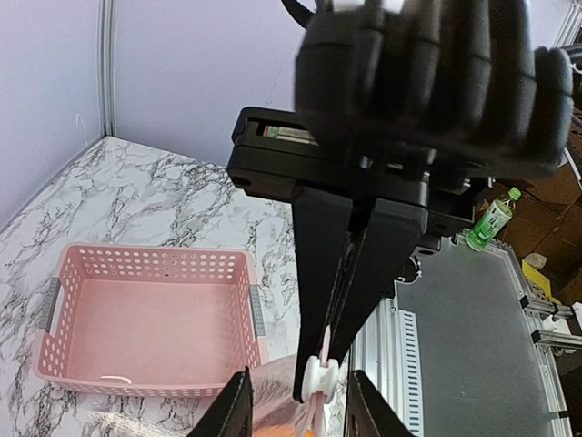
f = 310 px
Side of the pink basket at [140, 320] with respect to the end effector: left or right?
left
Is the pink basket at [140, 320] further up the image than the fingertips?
yes
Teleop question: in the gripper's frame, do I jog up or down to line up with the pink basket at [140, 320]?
down
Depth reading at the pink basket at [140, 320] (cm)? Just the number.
40.8
